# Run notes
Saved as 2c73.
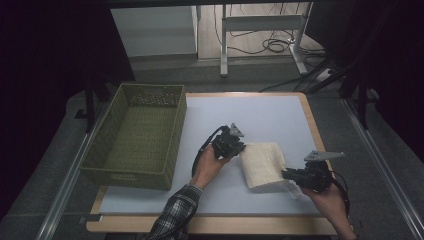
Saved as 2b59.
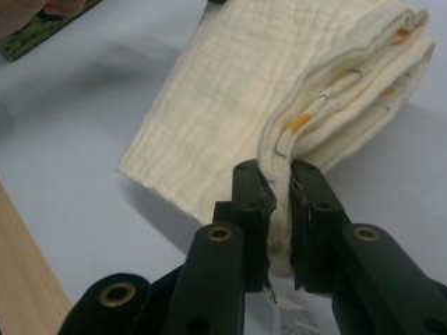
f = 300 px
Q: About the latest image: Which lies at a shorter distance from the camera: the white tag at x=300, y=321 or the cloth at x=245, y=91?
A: the white tag
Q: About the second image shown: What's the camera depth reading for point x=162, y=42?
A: 28.3 cm
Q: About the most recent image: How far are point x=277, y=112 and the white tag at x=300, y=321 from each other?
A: 7.8 cm
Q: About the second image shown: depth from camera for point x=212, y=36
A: 17.9 cm
